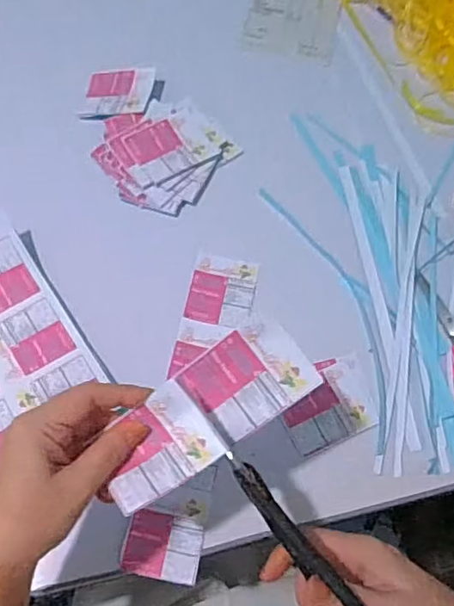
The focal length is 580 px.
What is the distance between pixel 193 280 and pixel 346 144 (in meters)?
0.231

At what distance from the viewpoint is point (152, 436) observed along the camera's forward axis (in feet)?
1.178

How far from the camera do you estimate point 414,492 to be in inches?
17.94

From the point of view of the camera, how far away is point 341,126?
65.6 centimetres

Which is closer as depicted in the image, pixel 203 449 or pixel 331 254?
pixel 203 449

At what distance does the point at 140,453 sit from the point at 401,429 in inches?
9.34

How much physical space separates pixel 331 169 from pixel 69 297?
0.952 ft

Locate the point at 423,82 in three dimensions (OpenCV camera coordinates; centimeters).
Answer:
(20.4, -22.0, 67.3)

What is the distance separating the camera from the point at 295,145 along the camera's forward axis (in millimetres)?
636

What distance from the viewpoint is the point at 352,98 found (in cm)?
67.0

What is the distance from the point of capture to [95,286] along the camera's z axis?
536 millimetres

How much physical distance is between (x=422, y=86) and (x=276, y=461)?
1.437ft

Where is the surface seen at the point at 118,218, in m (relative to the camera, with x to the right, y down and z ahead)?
(-0.106, -0.074, 0.576)

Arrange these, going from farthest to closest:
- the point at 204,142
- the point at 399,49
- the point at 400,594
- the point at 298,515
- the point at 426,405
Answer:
the point at 399,49, the point at 204,142, the point at 426,405, the point at 298,515, the point at 400,594

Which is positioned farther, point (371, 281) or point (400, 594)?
point (371, 281)

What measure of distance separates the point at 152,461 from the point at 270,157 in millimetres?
372

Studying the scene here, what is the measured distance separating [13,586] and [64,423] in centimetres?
9.6

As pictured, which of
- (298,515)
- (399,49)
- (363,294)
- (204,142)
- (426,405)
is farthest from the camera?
(399,49)

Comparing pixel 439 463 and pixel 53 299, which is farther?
pixel 53 299

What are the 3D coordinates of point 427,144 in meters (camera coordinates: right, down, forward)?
(0.201, -0.150, 0.635)

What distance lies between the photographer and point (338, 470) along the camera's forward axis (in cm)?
46.1

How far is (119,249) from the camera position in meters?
0.559

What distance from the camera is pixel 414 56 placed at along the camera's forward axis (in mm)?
685
